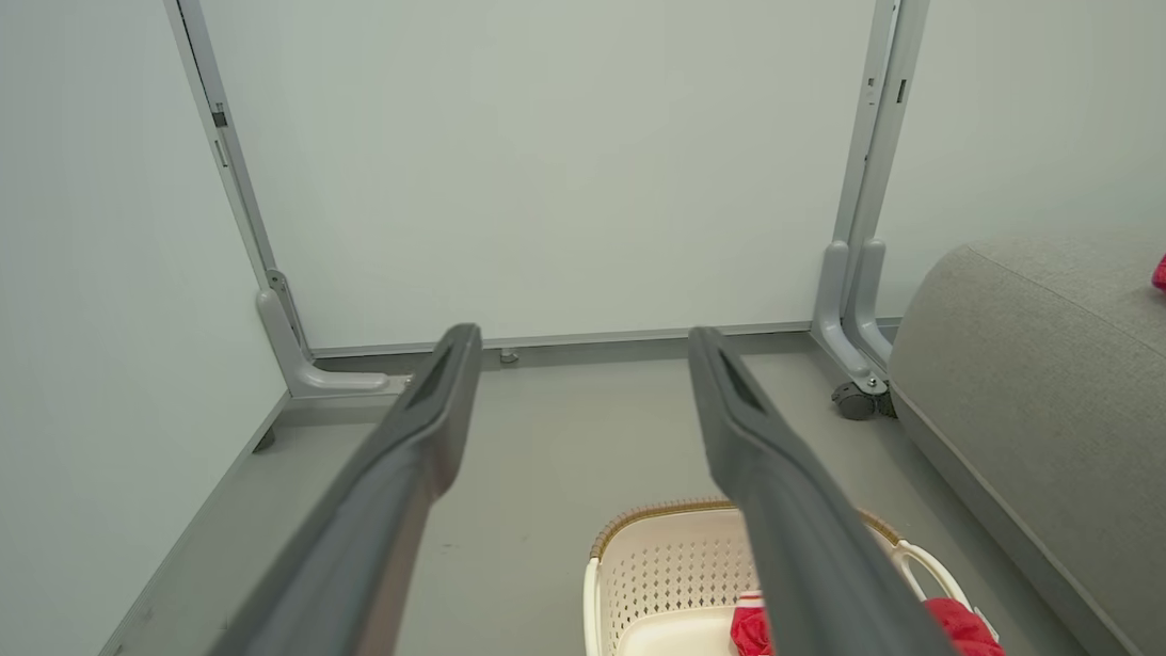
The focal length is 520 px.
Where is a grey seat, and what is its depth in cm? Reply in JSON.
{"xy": [1059, 404], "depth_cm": 47.5}
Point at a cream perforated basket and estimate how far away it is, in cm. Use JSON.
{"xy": [654, 576], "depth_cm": 54.1}
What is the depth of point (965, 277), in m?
0.616
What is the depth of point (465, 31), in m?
0.720
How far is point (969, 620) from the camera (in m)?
0.381
